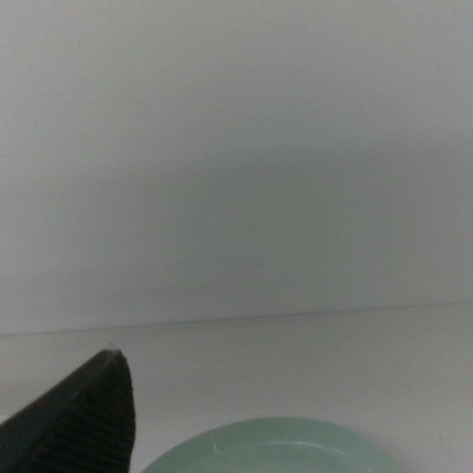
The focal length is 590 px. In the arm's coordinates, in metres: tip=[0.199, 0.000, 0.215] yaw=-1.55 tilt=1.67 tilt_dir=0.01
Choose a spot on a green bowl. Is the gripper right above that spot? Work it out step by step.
Green bowl: at (270, 448)
Spot straight below the gripper: below the image
Offset right in the image ≈ -0.041 m
Offset up in the image ≈ 0.280 m
Image right, in the arm's axes = (cos(yaw), sin(yaw)) = (cos(-1.55), sin(-1.55)) = (0.021, -1.000)
Image up, in the arm's axes = (-sin(yaw), cos(yaw)) = (1.000, 0.021)
Move = offset right × image right + offset up × image up = -0.041 × (0.021, -1.000) + 0.280 × (1.000, 0.021) = (0.279, 0.047) m
Goal = tip + move = (0.199, 0.000) + (0.279, 0.047) = (0.478, 0.047) m
Length of the move = √(0.279² + 0.047²) = 0.283 m
Lined up (within 0.02 m)? 0.283 ≥ 0.02, so no
